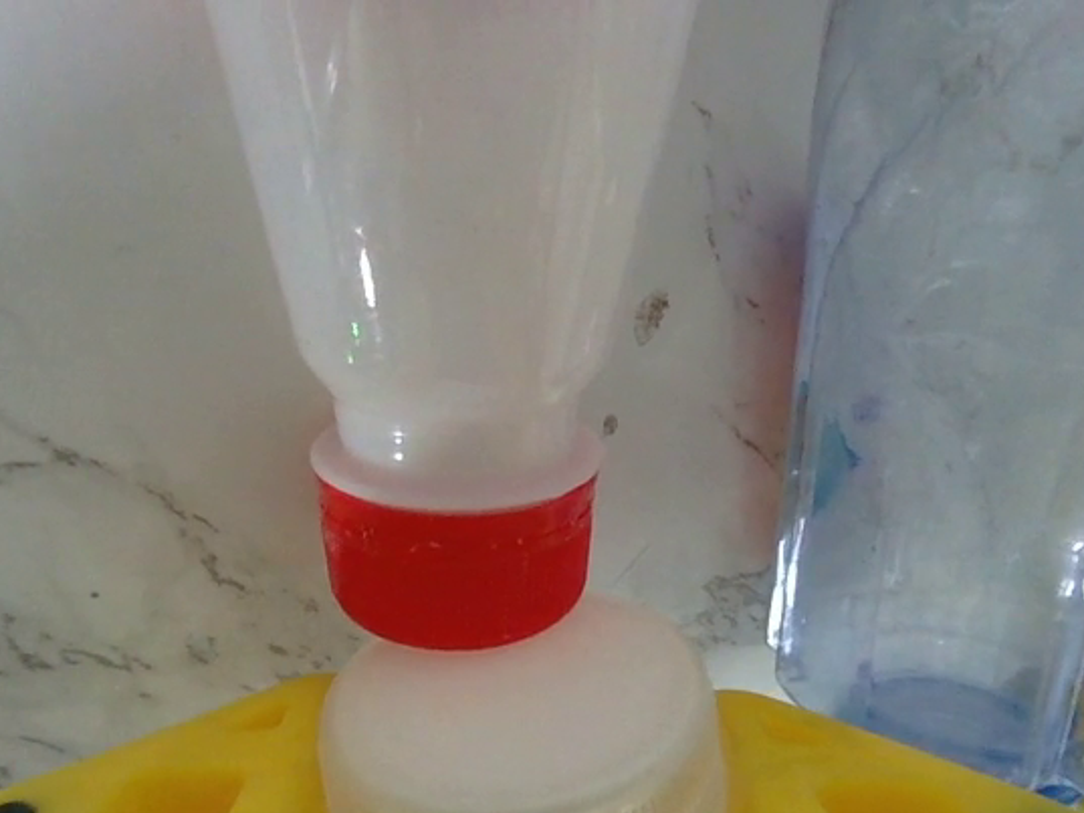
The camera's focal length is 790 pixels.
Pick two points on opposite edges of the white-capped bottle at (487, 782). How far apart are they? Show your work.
Real size ≈ 4.0 cm
Edge pixels: (323, 782), (723, 782)
Size in pixels = 723 - 323 = 400 px
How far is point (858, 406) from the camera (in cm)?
11.7
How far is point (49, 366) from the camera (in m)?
0.08
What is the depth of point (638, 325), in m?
0.11
